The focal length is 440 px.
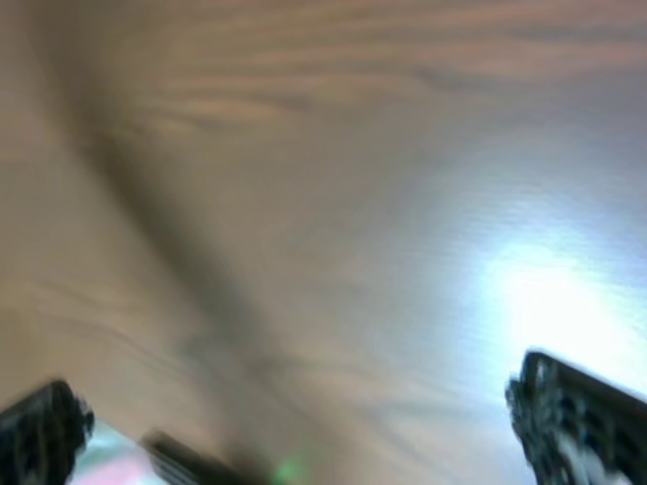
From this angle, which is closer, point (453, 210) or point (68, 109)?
point (453, 210)

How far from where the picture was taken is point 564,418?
0.270ft

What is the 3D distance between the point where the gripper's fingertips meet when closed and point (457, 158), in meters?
0.163

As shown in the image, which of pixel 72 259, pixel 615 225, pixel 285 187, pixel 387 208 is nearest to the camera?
pixel 615 225

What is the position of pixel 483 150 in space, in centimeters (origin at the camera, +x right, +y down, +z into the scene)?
(7.4, -4.3, 21.1)

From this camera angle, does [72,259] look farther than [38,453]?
Yes

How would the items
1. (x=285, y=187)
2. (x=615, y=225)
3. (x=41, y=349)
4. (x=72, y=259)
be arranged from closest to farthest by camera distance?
(x=615, y=225), (x=285, y=187), (x=72, y=259), (x=41, y=349)

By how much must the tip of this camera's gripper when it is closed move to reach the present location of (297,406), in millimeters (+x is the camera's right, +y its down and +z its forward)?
(-13, 104, 275)

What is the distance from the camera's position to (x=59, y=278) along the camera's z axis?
0.575m

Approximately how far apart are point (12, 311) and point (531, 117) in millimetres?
854

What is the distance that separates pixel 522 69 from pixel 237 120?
0.559ft

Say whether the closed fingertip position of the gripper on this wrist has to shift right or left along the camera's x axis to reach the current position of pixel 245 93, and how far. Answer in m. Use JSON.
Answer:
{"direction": "left", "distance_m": 0.040}

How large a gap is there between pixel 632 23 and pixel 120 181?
38.0cm

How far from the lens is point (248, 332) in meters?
0.369

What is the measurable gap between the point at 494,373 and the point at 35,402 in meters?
0.234

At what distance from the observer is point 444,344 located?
26.3 centimetres

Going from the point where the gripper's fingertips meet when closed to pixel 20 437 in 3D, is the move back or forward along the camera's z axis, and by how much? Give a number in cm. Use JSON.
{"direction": "back", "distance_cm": 2.5}

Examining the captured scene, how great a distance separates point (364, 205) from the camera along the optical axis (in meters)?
0.259

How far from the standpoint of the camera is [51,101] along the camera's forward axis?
414 millimetres

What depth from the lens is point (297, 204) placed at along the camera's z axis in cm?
28.7

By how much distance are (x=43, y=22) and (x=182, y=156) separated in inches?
7.95

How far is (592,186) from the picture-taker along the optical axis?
0.192 metres

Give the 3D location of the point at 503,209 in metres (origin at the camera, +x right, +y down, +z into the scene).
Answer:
(0.085, -0.016, 0.216)

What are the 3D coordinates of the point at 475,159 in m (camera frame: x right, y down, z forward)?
(0.071, -0.039, 0.214)

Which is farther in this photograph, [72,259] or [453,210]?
[72,259]

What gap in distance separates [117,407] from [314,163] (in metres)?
0.556

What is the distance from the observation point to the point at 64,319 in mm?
625
